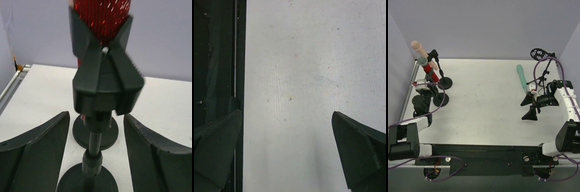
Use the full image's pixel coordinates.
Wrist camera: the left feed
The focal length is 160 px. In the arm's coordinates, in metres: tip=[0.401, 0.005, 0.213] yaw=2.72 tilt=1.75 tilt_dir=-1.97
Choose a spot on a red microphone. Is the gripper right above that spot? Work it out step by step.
Red microphone: pixel (101, 16)
Spot straight below the gripper: (86, 180)
Offset right in the image ≈ -0.004 m
Offset up in the image ≈ 0.008 m
Image right, in the arm's axes = (cos(yaw), sin(yaw)) = (cos(2.72), sin(2.72)) = (-0.912, 0.409)
Image up, in the arm's axes = (-sin(yaw), cos(yaw)) = (-0.409, -0.912)
Move = offset right · image right + offset up · image up = -0.004 · (-0.912, 0.409) + 0.008 · (-0.409, -0.912) = (0.000, -0.009) m
Target = tip + move = (0.401, 0.005) + (0.000, -0.009) = (0.401, -0.004) m
Distance to move = √(0.000² + (-0.009)²) = 0.009 m
Lined up (within 0.02 m)? 0.009 < 0.02, so yes
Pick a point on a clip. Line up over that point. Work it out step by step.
Clip: pixel (103, 85)
Spot straight below the gripper: (86, 180)
Offset right in the image ≈ 0.000 m
Offset up in the image ≈ -0.037 m (measured in the arm's xy plane; from this camera angle, the point appears above the landing spot)
Image right, in the arm's axes = (cos(yaw), sin(yaw)) = (cos(2.72), sin(2.72)) = (-0.912, 0.409)
Image up, in the arm's axes = (-sin(yaw), cos(yaw)) = (-0.409, -0.912)
Move = offset right · image right + offset up · image up = 0.000 · (-0.912, 0.409) + (-0.037) · (-0.409, -0.912) = (0.015, 0.034) m
Target = tip + move = (0.401, 0.005) + (0.015, 0.034) = (0.416, 0.039) m
Distance to move = √(0.015² + 0.034²) = 0.037 m
Lined up before the move (within 0.02 m)? 0.037 ≥ 0.02, so no
